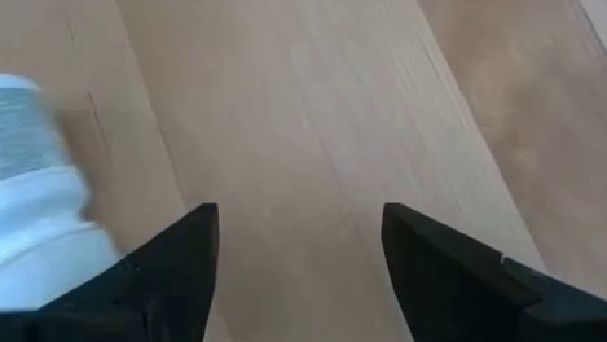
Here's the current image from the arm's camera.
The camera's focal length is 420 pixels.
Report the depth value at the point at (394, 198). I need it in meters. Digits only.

0.124

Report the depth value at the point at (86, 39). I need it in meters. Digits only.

0.133

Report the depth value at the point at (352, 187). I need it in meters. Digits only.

0.125

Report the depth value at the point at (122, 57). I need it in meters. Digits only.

0.132

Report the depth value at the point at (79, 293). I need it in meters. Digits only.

0.061

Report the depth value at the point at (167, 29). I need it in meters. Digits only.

0.134

